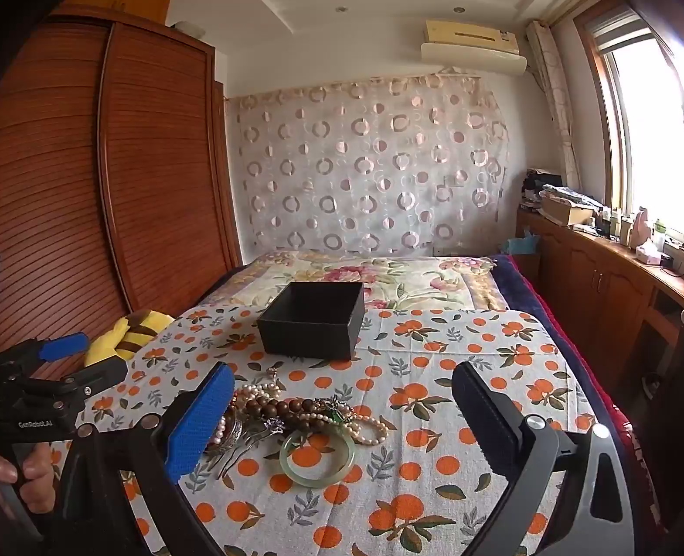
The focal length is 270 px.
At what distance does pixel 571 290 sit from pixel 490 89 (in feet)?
5.461

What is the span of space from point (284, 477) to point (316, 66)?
8.314 ft

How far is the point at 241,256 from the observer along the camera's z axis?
2.490 metres

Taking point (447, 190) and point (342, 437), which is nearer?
point (342, 437)

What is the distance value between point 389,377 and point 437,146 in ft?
6.678

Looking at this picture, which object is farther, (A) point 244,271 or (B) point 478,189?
(B) point 478,189

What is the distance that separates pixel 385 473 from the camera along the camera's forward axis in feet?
0.605

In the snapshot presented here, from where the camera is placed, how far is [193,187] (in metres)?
1.119

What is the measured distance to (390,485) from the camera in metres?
0.173

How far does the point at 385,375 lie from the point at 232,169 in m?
2.434

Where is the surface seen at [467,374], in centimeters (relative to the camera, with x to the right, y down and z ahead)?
(4.7, 3.6, 8.8)

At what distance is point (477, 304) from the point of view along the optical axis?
0.953 meters

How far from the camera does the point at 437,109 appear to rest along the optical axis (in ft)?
5.622

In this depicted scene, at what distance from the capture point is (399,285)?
3.841 ft

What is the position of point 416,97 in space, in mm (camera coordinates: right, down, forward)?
(585, -1433, 1711)

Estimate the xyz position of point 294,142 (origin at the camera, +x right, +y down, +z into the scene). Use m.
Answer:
(-0.392, -1.139, 2.023)

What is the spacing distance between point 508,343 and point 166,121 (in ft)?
4.570

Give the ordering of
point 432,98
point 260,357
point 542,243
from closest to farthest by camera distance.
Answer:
point 260,357 → point 542,243 → point 432,98

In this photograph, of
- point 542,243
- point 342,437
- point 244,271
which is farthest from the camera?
point 542,243

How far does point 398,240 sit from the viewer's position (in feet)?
7.185

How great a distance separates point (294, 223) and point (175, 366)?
205.5 cm

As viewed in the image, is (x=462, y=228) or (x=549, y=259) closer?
(x=549, y=259)

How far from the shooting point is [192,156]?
3.521 ft
